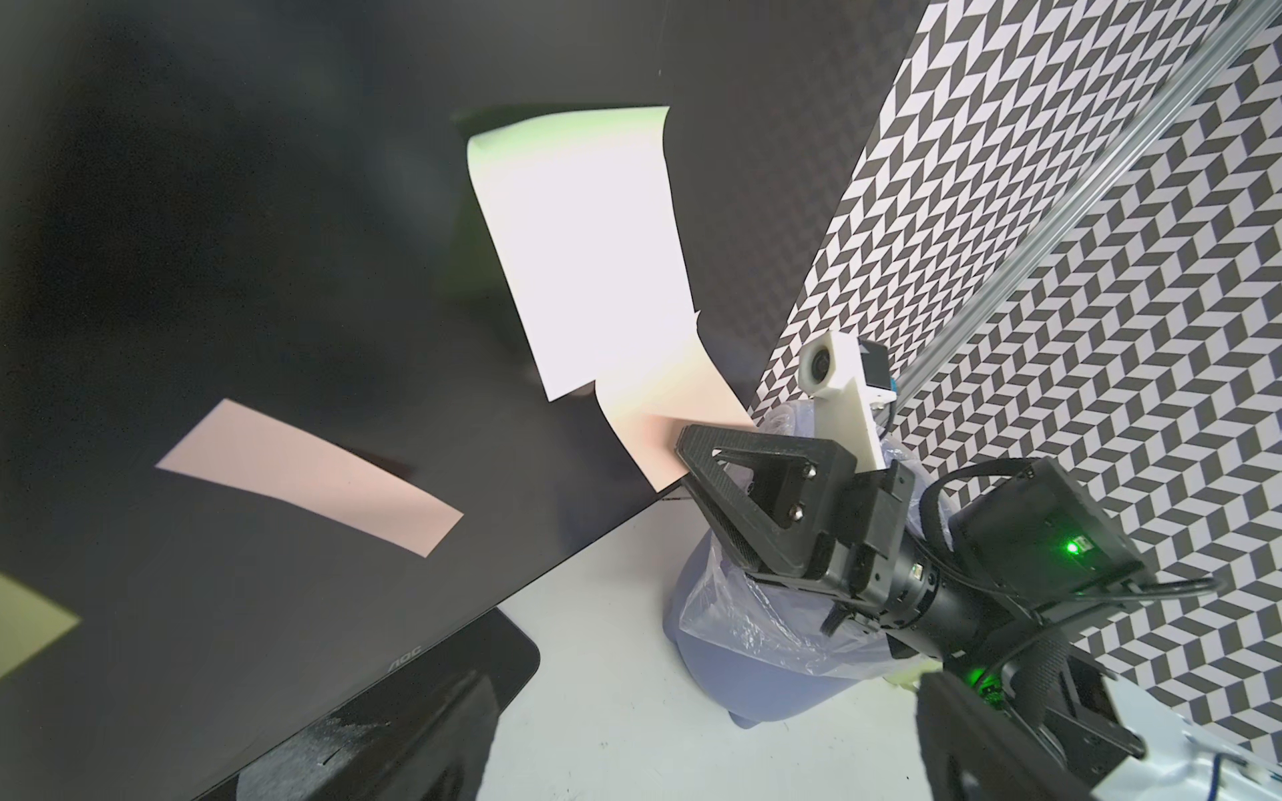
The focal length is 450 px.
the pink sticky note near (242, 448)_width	2.1 centimetres
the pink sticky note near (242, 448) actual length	9.2 centimetres
